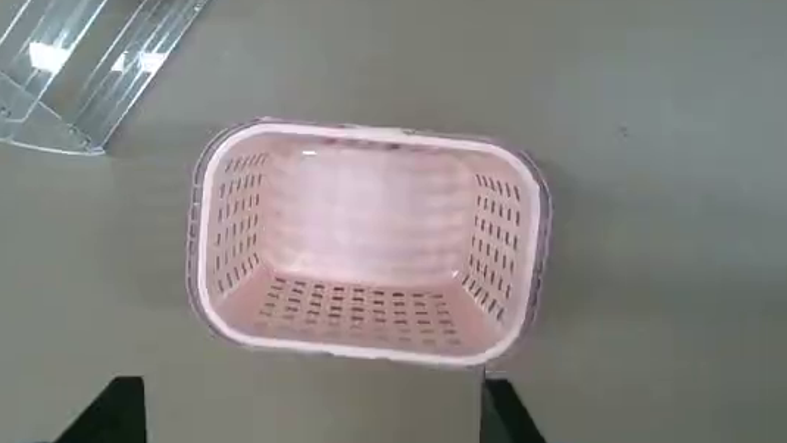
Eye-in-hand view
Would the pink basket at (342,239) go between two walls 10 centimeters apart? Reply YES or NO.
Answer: NO
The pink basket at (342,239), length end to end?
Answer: Probably 29.9 centimeters.
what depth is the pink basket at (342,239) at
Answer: Maybe 65.2 centimeters.
